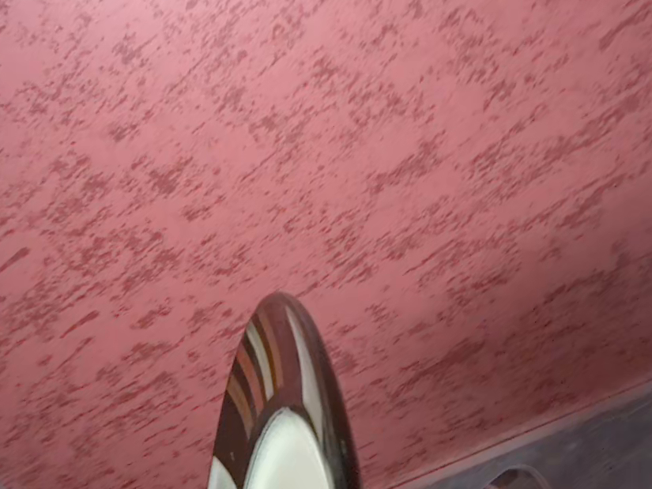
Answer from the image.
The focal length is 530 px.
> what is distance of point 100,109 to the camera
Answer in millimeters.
475 millimeters
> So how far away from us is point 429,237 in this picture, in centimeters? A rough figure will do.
49 centimeters
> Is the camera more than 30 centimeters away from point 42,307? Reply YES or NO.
YES
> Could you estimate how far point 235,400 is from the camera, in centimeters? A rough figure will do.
20 centimeters
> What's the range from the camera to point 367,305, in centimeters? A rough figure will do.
54 centimeters
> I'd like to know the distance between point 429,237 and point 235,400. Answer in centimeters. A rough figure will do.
33 centimeters
